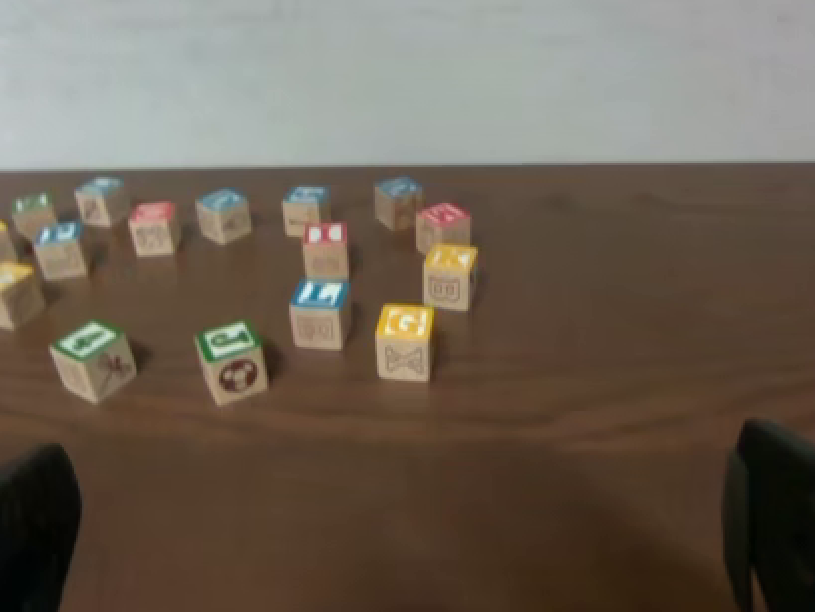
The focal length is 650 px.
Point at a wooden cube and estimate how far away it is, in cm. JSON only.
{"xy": [232, 361], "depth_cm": 34.1}
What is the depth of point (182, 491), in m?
0.301
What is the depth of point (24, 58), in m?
0.598
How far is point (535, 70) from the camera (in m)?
0.570
